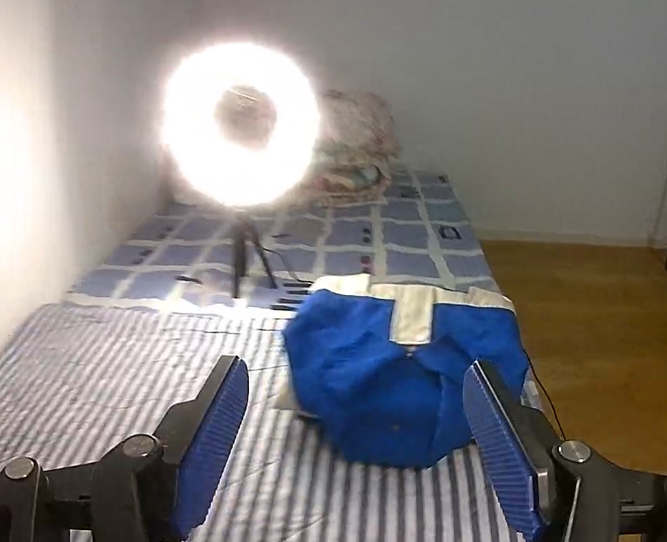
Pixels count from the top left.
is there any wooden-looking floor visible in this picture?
yes, there's a brown wood-look floor on the right side.
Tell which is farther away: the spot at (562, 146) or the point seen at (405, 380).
spot at (562, 146)
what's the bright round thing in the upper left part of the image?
a ring light on a small tripod
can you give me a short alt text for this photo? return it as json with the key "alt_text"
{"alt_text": "a robot gripper facing a blue and white fabric item on a bed, with a glowing ring light behind it"}
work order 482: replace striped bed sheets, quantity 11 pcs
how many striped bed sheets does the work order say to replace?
11 pcs
